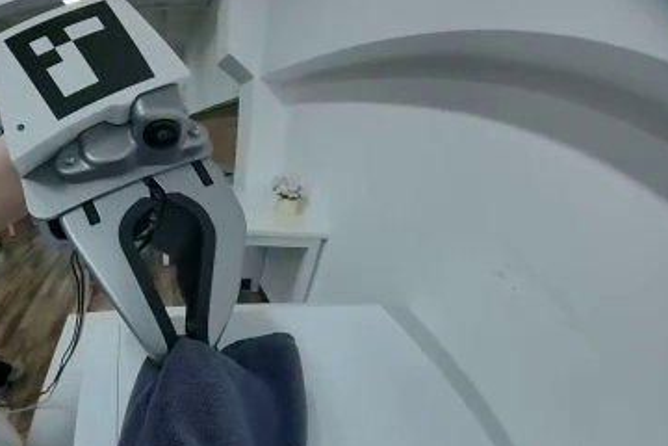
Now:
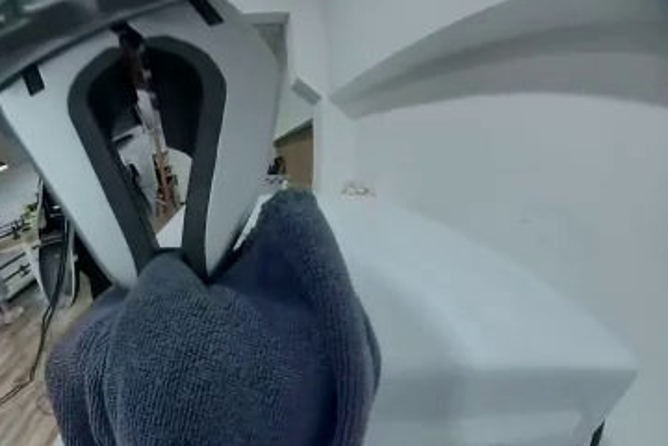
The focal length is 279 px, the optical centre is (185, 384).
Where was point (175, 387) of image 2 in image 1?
moved
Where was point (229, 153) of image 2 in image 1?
moved
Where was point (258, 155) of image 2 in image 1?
moved
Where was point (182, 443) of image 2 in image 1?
moved
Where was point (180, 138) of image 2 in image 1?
moved
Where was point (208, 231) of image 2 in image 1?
moved
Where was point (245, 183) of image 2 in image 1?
moved
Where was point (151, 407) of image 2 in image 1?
moved
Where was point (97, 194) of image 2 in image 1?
moved
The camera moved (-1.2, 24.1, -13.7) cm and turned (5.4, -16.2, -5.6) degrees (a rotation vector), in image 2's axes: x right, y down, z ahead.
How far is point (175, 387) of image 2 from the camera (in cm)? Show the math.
Match in image 1: it moved, so can't triangulate
Depth ~ 8.5 cm
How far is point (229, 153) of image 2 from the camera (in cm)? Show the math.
Match in image 1: it moved, so can't triangulate
Depth ~ 7.1 cm
